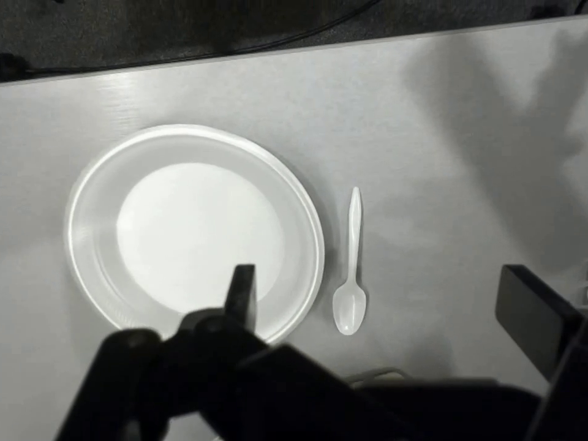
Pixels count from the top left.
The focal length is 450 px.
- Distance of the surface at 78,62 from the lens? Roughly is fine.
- 44 inches.
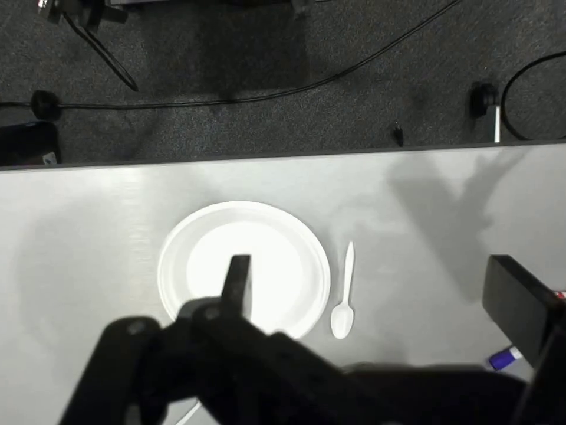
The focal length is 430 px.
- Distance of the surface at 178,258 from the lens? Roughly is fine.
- 22 inches.
